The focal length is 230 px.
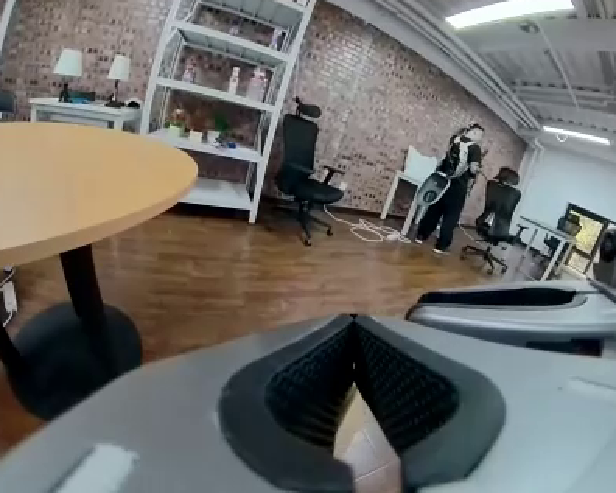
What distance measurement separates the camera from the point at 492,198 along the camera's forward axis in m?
2.19

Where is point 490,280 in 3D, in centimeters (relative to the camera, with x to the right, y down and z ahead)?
(196.9, 45.8, 212.4)

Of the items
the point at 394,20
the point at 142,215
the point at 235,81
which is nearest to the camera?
the point at 142,215

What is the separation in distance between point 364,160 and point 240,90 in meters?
1.63

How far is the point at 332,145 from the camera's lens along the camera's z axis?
2.48 metres

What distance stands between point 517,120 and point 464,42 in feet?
9.08

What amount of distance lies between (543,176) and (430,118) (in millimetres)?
3407

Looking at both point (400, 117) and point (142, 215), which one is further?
point (400, 117)

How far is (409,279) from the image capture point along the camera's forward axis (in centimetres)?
185.0

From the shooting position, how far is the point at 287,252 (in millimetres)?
1809

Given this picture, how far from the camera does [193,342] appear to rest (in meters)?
0.96

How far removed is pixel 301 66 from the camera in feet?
6.39

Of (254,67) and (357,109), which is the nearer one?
(254,67)

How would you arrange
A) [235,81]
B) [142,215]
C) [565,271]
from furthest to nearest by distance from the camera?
1. [565,271]
2. [235,81]
3. [142,215]

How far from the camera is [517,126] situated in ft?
10.45

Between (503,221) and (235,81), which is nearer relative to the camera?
(235,81)

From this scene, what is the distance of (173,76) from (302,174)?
1.52 metres

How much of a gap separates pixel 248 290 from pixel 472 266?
248.1 cm

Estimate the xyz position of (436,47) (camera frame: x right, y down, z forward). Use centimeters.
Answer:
(161.6, -260.1, 207.9)

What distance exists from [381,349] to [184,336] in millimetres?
1104

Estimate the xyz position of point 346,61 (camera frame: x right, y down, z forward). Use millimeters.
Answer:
(344, -1977, 2006)

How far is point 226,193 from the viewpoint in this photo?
6.761ft

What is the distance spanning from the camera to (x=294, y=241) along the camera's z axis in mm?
1984
